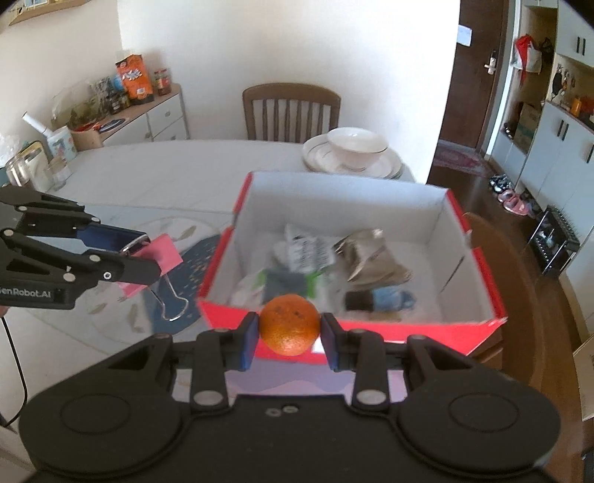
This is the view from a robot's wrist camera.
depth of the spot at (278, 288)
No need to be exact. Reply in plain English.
The scene depth at the spot at (278, 288) is 284 mm.

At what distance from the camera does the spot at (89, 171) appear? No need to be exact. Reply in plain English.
The camera sees the spot at (89, 171) at a depth of 642 mm.

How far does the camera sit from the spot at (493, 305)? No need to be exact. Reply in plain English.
The z-distance from the camera to the spot at (493, 305) is 212 mm.

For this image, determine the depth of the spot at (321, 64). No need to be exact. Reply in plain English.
The spot at (321, 64) is at a depth of 997 mm.

